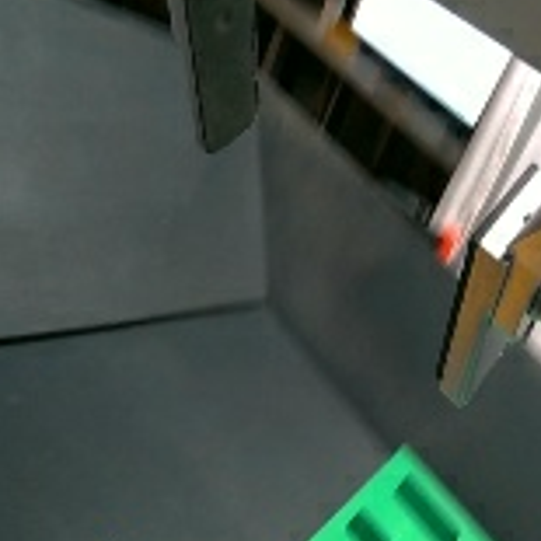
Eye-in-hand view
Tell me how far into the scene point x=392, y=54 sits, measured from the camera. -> Seen from the camera, point x=392, y=54 lies at a depth of 2069 mm.
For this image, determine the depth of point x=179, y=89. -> The range from the camera to point x=179, y=89 is 560 mm.
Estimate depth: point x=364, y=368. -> Relative to the camera, point x=364, y=368 sits at a depth of 554 mm.
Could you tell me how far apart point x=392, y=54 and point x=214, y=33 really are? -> The Euclidean distance from point x=392, y=54 to point x=214, y=33 measures 2054 mm.
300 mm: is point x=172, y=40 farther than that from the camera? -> yes
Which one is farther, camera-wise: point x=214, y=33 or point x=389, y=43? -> In this photo, of point x=214, y=33 and point x=389, y=43, the more distant one is point x=389, y=43.
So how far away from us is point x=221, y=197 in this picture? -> From the viewpoint of this photo, point x=221, y=197 is 585 mm away.
